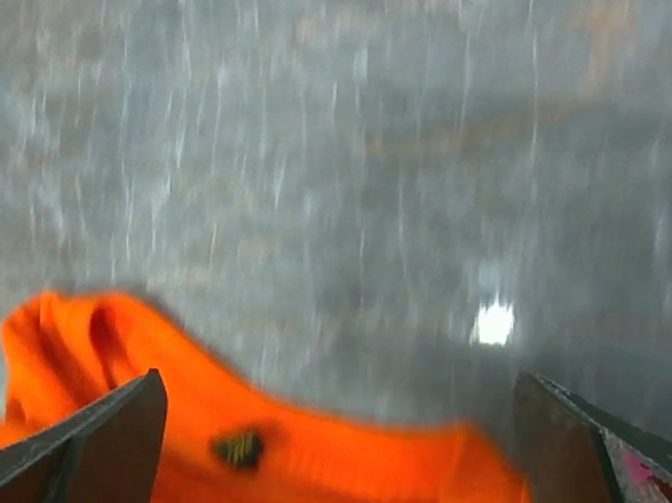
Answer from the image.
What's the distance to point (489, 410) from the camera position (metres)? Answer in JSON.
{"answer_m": 0.155}
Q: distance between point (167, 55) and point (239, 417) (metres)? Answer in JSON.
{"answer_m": 0.129}
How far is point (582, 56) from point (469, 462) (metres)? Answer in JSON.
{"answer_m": 0.099}
